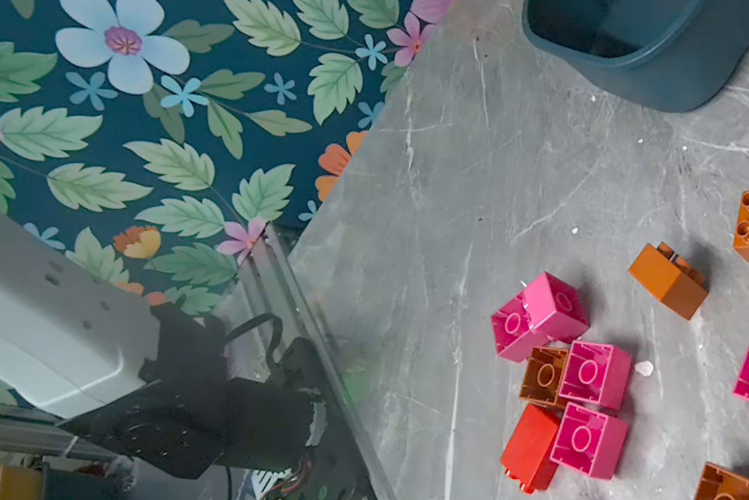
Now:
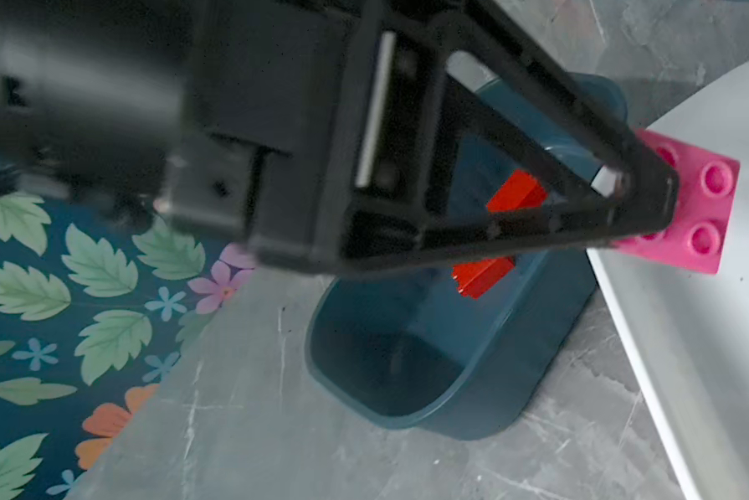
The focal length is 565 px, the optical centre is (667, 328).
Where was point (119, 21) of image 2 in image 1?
moved
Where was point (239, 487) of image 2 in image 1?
[458, 186]
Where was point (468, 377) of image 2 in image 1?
[695, 9]
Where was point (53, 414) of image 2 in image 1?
[298, 148]
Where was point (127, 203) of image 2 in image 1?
moved
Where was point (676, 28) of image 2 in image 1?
out of view
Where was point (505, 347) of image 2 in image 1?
out of view
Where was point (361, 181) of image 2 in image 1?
out of view
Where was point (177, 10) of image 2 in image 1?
moved
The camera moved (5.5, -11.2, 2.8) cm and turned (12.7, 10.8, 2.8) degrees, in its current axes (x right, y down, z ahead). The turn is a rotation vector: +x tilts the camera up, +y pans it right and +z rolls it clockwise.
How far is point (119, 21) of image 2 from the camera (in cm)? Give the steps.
Match in image 1: it moved, so can't triangulate
Depth ≈ 11.3 cm
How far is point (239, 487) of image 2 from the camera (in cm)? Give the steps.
Match in image 1: (458, 186)
Lens distortion: small, but non-square pixels can throw off triangulation
Depth ≈ 43.7 cm
